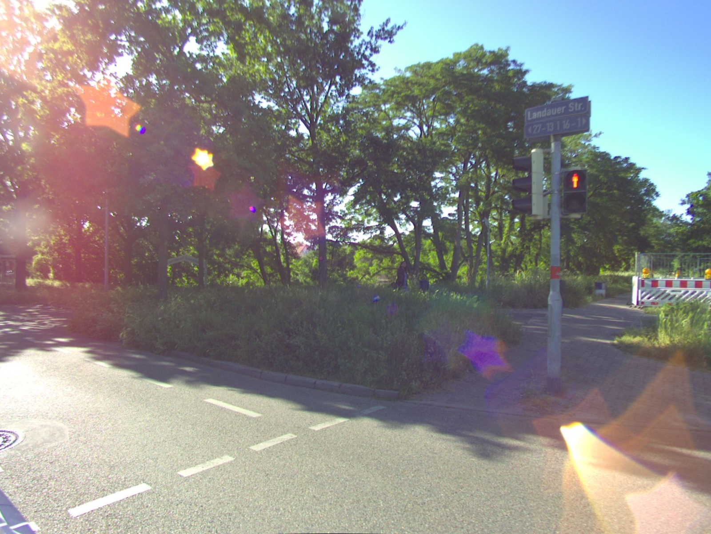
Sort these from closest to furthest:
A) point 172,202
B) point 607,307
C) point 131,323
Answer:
point 131,323
point 172,202
point 607,307

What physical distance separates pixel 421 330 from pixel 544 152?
291 centimetres

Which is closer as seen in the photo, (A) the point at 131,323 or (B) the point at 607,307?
(A) the point at 131,323

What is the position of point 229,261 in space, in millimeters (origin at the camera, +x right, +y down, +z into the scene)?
(-9545, -409, 33046)

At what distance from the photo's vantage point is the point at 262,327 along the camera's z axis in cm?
744

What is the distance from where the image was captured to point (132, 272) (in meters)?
33.8

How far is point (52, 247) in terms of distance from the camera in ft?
129

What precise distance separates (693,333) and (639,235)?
51.9 meters

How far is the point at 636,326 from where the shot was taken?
969 cm

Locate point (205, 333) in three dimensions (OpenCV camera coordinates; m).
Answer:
(-2.84, 1.22, 8.28)

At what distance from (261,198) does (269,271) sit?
2727cm

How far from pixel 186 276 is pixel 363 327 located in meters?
30.8

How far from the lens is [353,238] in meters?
29.4

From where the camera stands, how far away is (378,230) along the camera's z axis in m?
31.6

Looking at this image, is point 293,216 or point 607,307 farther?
point 293,216

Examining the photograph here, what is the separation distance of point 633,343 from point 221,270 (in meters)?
33.9

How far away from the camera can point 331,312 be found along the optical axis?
24.0 feet

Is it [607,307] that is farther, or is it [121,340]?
[607,307]

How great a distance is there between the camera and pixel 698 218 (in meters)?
30.8

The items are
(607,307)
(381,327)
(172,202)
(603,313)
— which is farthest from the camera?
(607,307)

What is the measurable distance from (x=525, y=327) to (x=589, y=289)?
332 inches

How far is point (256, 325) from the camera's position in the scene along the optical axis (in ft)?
25.1

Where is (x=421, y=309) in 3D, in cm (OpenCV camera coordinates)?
(116, 72, 789)
